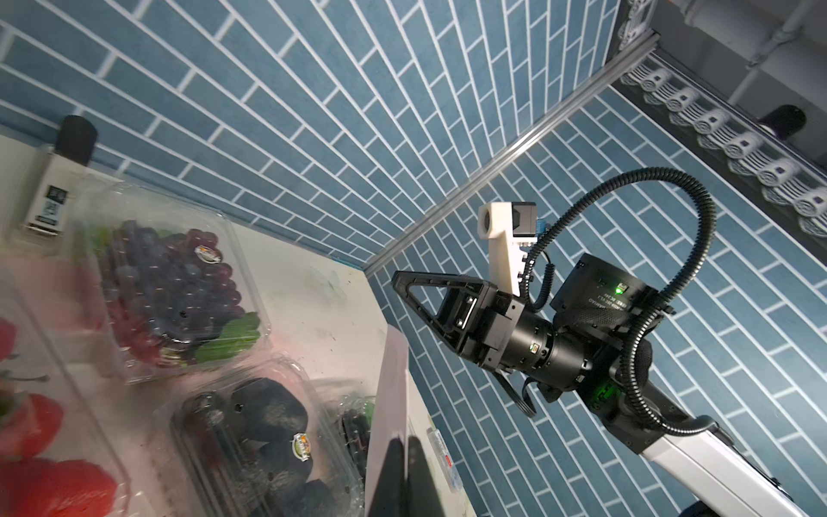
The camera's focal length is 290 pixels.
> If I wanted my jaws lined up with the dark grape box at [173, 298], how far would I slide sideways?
0.212 metres left, more or less.
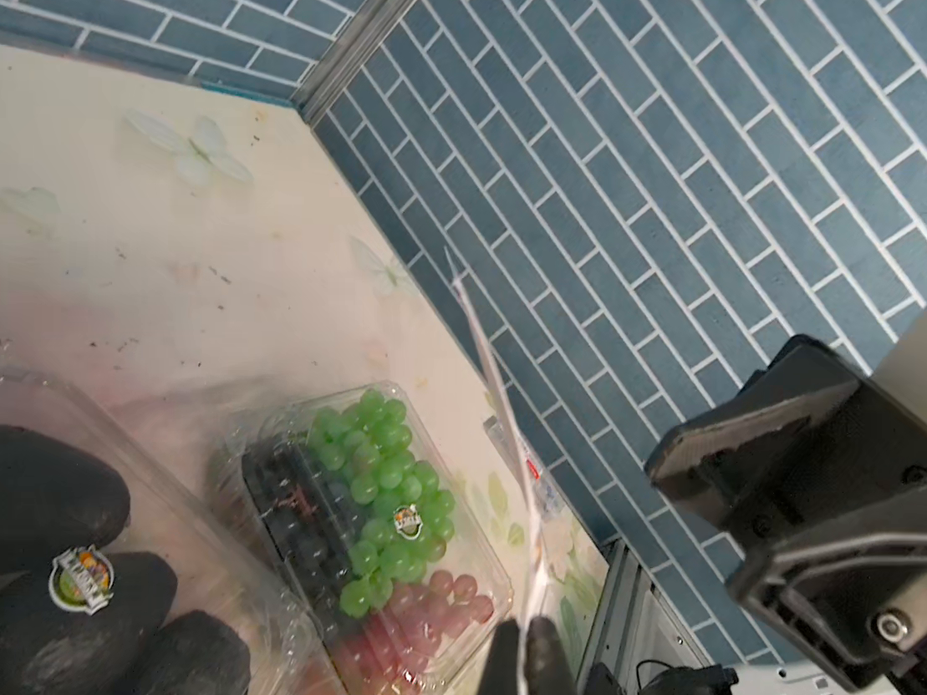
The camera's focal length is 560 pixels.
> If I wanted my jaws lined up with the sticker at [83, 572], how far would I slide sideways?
0.171 metres left, more or less.
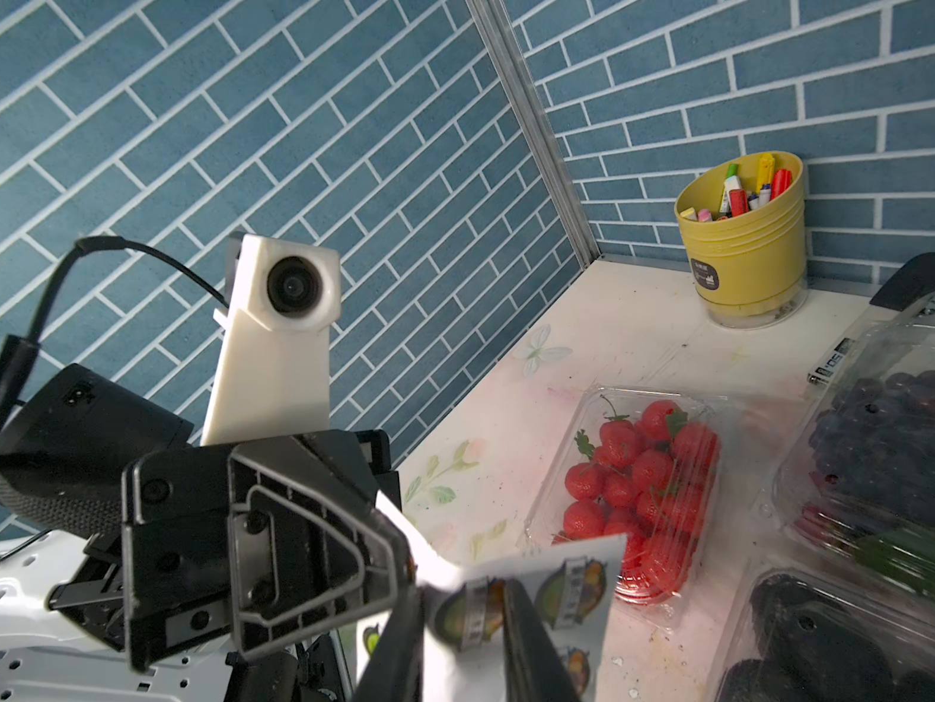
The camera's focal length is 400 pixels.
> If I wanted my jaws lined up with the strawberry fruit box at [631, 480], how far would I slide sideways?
0.175 metres right, more or less.
